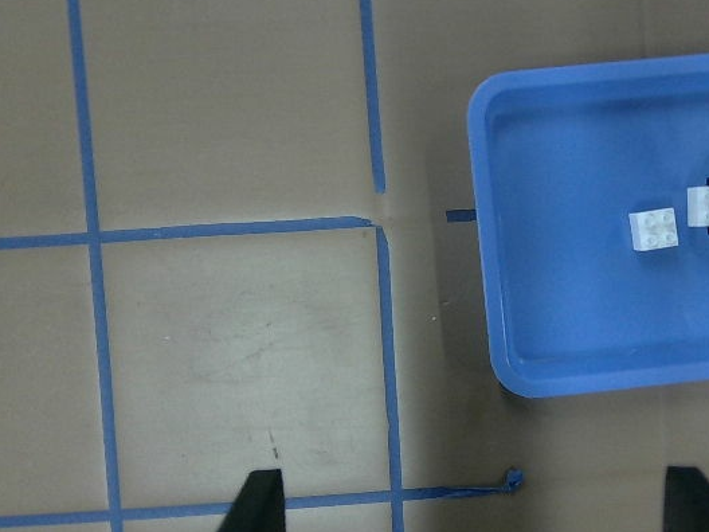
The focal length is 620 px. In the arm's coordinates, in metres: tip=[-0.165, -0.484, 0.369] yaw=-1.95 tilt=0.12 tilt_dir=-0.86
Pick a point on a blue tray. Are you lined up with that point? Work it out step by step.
Blue tray: pixel (582, 147)
Where the gripper would land: (422, 316)
Gap right in the image ≈ 0.141 m
Gap up in the image ≈ 0.144 m
Image right, in the arm's axes = (cos(yaw), sin(yaw)) = (cos(-1.95), sin(-1.95)) = (-0.370, -0.929)
Image up, in the arm's axes = (-sin(yaw), cos(yaw)) = (0.929, -0.370)
Move = gap right × image right + gap up × image up = 0.141 × (-0.370, -0.929) + 0.144 × (0.929, -0.370) = (0.082, -0.184) m
Goal = tip + move = (-0.165, -0.484) + (0.082, -0.184) = (-0.083, -0.668) m
Distance to move = √(0.082² + (-0.184)²) = 0.201 m
Lined up (within 0.02 m)? 0.201 ≥ 0.02, so no
